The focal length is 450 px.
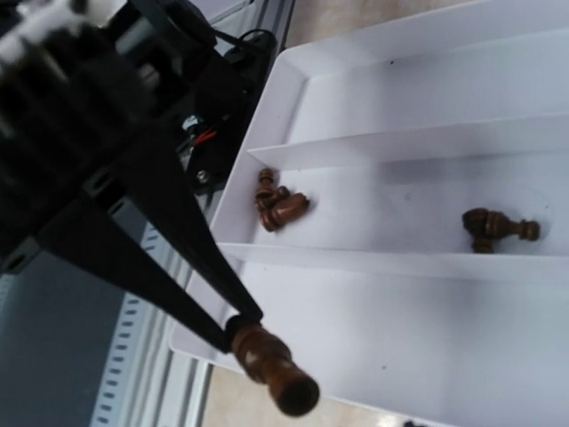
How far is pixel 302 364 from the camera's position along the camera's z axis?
0.270 m

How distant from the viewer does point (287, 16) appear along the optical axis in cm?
49.4

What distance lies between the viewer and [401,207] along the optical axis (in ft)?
0.916

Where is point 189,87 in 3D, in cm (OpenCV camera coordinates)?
(-3.5, -4.8, 16.8)

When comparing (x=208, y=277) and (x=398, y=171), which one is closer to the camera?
(x=208, y=277)

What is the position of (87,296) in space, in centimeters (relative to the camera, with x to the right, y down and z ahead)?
(-20.7, 8.9, 46.1)

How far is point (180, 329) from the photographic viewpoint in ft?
0.999

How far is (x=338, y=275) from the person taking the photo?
285 millimetres

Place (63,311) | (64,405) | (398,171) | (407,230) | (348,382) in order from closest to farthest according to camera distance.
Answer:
(348,382)
(407,230)
(398,171)
(64,405)
(63,311)

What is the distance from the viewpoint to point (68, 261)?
0.439 ft

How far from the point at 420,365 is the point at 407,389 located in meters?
0.014

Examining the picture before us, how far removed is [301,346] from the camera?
277 mm

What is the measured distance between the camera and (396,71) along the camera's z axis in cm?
33.9

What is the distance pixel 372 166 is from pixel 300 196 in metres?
0.055

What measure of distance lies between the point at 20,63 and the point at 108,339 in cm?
38.8

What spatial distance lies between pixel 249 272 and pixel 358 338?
10.9cm

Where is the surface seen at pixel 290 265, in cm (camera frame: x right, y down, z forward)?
(0.7, 3.6, 31.3)

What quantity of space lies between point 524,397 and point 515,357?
0.064 feet

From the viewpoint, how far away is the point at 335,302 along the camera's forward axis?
27.7cm

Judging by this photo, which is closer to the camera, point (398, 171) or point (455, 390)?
point (455, 390)

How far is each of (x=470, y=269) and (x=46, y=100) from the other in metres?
0.207

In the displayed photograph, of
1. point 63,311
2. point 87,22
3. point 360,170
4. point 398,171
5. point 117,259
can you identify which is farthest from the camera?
point 63,311

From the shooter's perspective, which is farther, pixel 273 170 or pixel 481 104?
pixel 273 170
